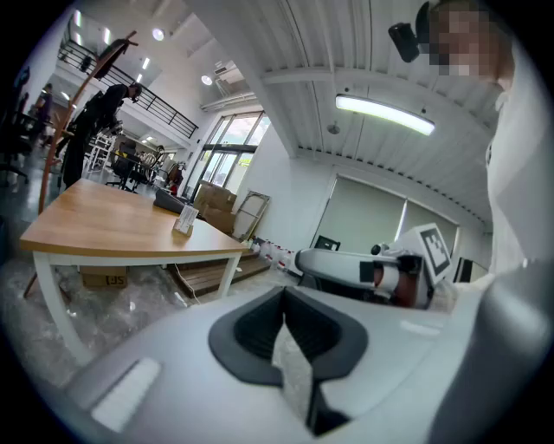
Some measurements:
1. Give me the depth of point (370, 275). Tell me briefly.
Looking through the camera, point (370, 275) is about 10 centimetres away.
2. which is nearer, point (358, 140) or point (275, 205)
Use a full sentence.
Between point (358, 140) and point (275, 205), the lens is nearest to point (358, 140).
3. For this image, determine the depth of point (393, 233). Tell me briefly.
From the lens, point (393, 233) is about 226 centimetres away.
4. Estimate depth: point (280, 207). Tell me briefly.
Point (280, 207) appears at a camera distance of 299 centimetres.
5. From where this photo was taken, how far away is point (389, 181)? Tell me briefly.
Point (389, 181) is at a depth of 227 centimetres.
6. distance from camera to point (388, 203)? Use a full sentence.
From the look of it, point (388, 203) is 235 centimetres from the camera.
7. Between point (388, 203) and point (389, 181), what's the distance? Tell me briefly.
Going straight from point (388, 203) to point (389, 181) covers 47 centimetres.
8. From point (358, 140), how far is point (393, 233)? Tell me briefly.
Straight-line distance, point (358, 140) to point (393, 233): 202 centimetres.
